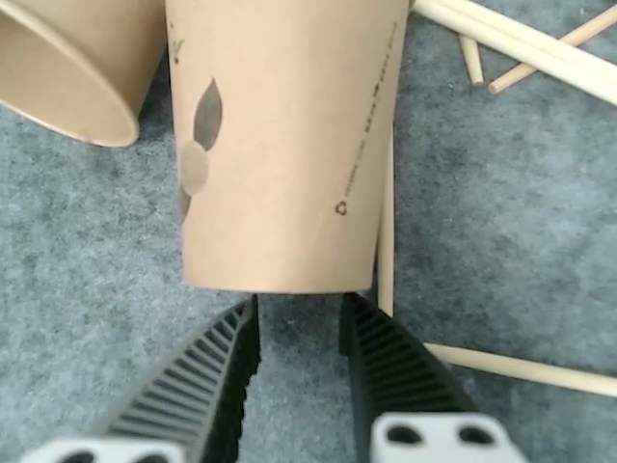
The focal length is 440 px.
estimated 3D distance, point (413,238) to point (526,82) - 0.056m
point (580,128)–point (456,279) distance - 0.056m
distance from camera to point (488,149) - 0.129m
